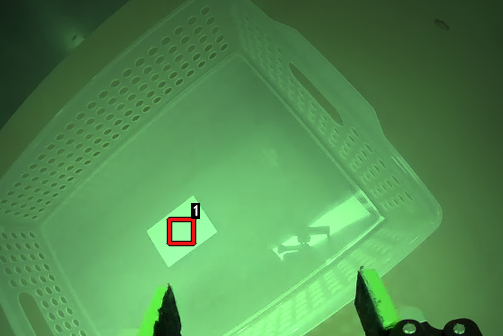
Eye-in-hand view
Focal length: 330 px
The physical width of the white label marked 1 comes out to 3 cm.
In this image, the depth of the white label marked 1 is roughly 25 cm.
